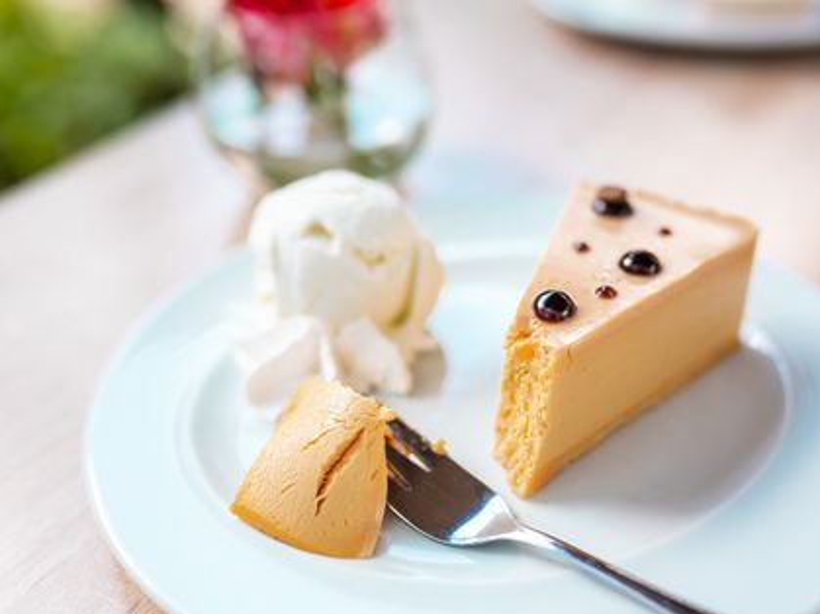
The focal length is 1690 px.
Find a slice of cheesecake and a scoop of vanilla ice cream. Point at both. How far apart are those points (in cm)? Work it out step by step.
Slice of cheesecake: pixel (617, 321), depth ≈ 44.9 cm
Scoop of vanilla ice cream: pixel (339, 284), depth ≈ 48.1 cm
Difference across the image ≈ 7.7 cm
Depth difference = 48.1 − 44.9 = 3.2 cm
Distance = √(difference across the image² + depth difference²) = √(7.7² + 3.2²) = 8.3 cm
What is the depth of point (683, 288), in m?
0.467
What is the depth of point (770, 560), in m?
0.401
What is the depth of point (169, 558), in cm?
40.8
